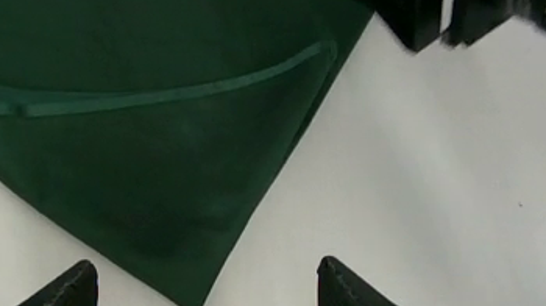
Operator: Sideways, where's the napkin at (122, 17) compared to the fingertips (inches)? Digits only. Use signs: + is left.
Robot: 2.4
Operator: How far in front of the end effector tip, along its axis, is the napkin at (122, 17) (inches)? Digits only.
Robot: 11.7
